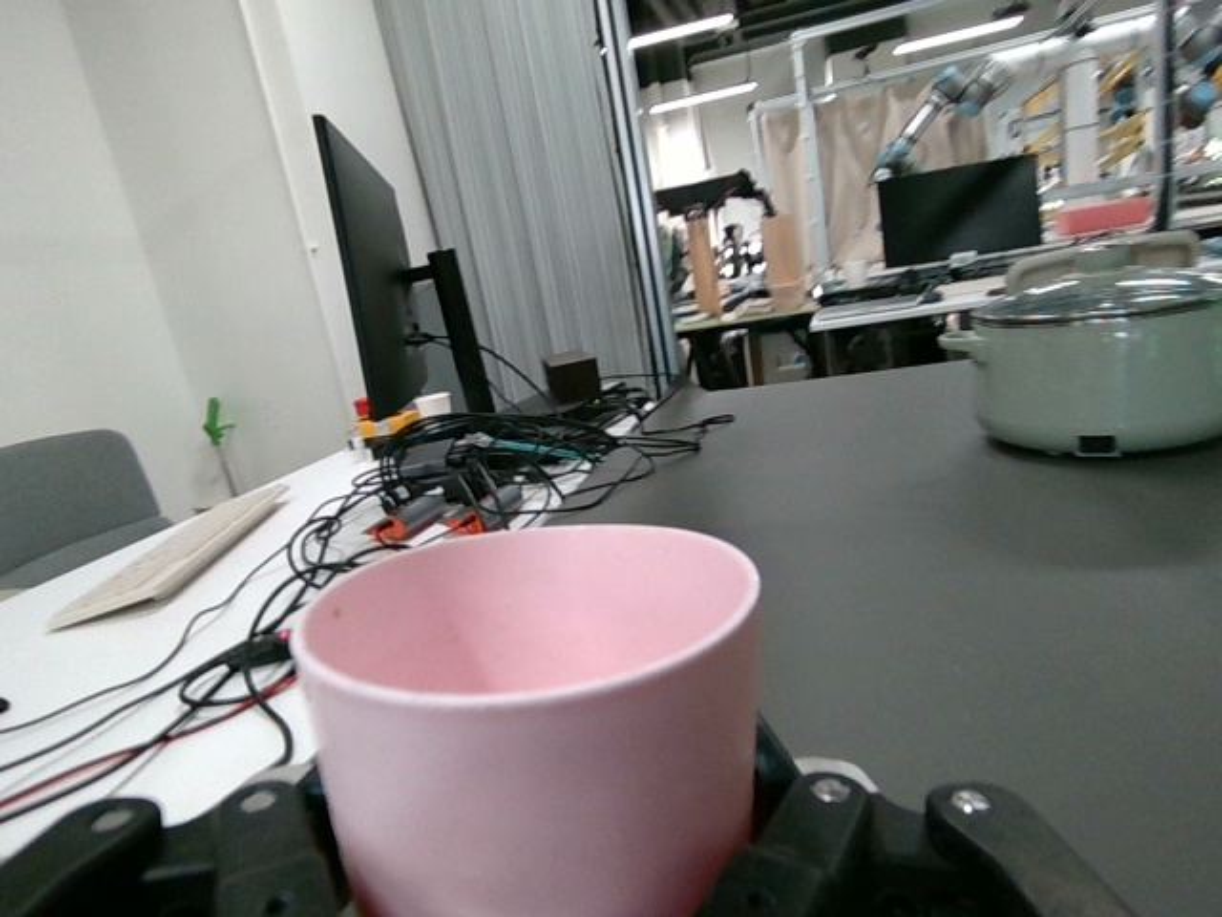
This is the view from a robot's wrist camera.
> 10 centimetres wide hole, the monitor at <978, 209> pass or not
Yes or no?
no
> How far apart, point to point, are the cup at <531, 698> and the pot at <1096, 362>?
73.6 centimetres
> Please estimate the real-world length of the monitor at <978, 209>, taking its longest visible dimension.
56.8 centimetres
